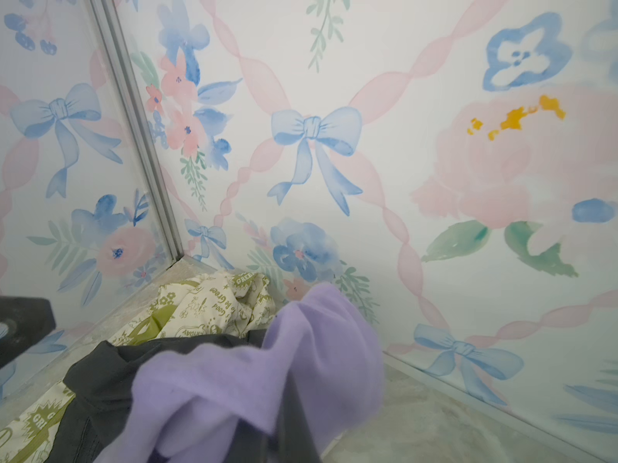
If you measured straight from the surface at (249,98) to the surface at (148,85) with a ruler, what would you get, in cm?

About 24.5 centimetres

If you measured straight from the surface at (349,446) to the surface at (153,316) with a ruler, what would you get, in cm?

About 39.4 centimetres

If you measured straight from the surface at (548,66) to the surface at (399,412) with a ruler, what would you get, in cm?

About 45.9 centimetres

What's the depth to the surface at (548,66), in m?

About 0.274 metres

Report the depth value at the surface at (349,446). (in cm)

About 40.4 centimetres

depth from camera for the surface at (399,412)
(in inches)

About 17.6 inches

